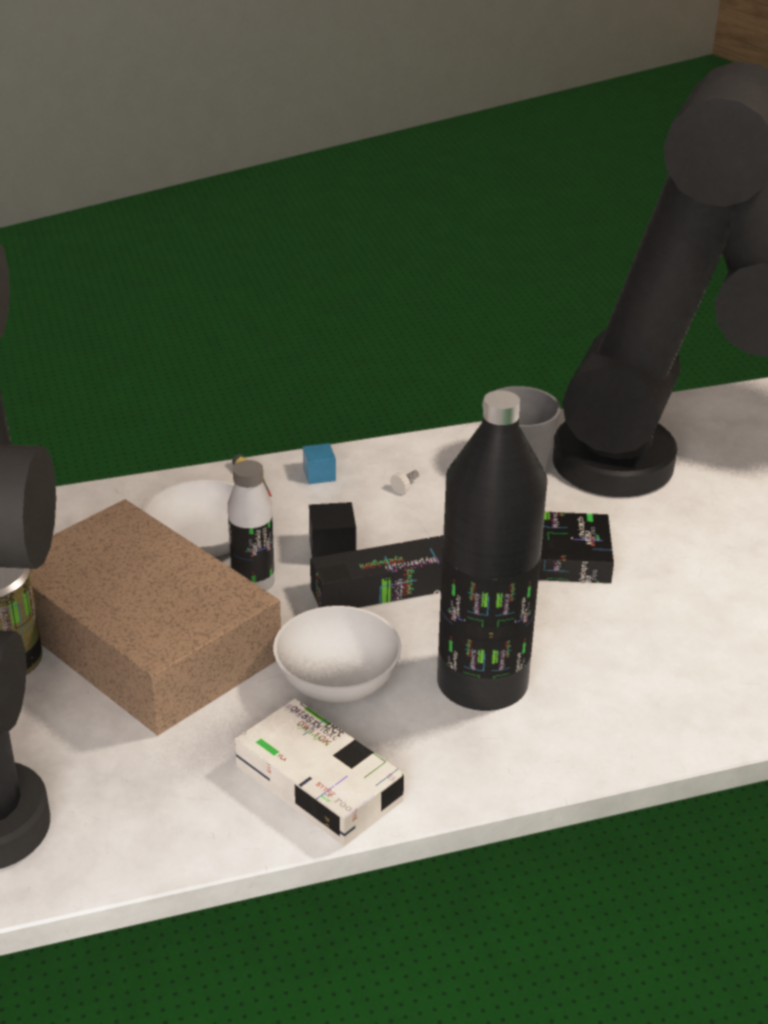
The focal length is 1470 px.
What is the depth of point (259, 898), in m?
1.996
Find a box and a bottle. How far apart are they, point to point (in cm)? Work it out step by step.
Box: at (150, 615), depth ≈ 136.5 cm
Bottle: at (251, 525), depth ≈ 146.0 cm
Offset in the image plane ≈ 11.9 cm
Depth offset = 146.0 − 136.5 = 9.5 cm
Straight-line distance = √(offset in the image plane² + depth offset²) = √(11.9² + 9.5²) = 15.2 cm
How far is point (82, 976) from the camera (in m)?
1.888
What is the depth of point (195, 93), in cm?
389.1
